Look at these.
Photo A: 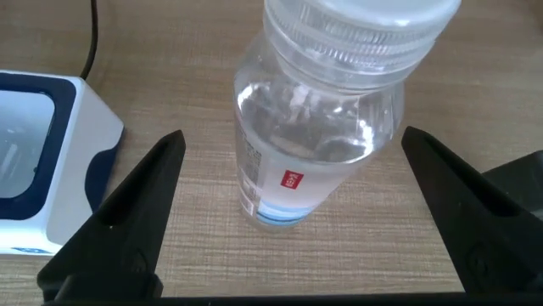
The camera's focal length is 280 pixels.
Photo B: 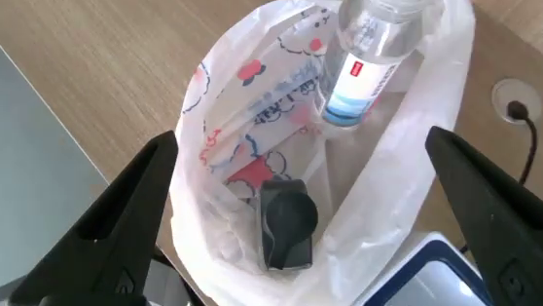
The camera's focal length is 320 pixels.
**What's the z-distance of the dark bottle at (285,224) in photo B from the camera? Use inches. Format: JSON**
{"estimate_in": 7.3}

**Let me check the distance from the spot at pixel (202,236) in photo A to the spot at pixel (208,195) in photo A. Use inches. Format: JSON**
{"estimate_in": 1.3}

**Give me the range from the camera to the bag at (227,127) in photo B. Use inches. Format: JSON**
{"estimate_in": 12.6}

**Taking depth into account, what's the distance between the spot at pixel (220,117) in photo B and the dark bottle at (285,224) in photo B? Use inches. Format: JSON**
{"estimate_in": 6.2}

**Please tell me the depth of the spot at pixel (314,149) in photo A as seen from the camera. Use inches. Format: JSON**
{"estimate_in": 3.0}

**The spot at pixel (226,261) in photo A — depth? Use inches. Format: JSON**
{"estimate_in": 8.1}

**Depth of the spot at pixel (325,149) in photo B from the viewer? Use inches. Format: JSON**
{"estimate_in": 12.9}

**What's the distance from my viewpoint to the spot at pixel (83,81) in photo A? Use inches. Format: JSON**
{"estimate_in": 7.0}

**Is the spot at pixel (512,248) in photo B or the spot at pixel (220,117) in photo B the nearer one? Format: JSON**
{"estimate": "spot at pixel (512,248) in photo B"}

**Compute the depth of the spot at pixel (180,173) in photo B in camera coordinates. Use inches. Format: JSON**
{"estimate_in": 9.9}

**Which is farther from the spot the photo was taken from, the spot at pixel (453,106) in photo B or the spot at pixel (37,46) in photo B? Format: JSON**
{"estimate": "spot at pixel (37,46) in photo B"}

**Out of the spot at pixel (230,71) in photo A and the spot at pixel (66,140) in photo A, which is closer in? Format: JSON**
{"estimate": "spot at pixel (66,140) in photo A"}

